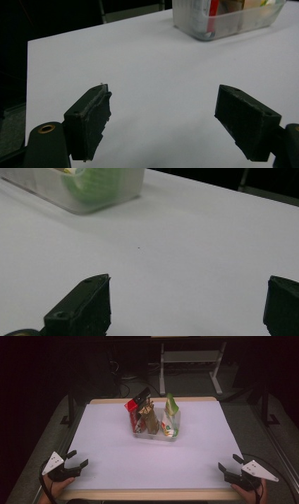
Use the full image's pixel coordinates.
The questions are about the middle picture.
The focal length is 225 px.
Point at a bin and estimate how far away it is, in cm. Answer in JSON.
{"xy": [76, 189], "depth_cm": 25.9}
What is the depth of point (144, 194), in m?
0.37
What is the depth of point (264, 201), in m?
0.42
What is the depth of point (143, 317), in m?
0.16
